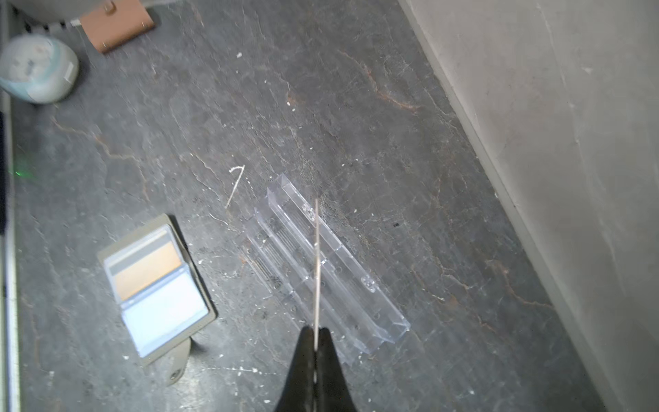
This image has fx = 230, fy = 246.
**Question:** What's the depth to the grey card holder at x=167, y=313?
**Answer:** 30.2cm

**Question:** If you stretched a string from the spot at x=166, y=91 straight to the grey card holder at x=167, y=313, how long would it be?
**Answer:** 32.7cm

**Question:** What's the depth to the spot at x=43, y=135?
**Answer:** 36.2cm

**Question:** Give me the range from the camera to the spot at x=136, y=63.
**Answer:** 39.8cm

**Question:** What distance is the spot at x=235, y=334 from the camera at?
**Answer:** 30.8cm

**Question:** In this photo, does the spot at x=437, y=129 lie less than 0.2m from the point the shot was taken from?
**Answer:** No

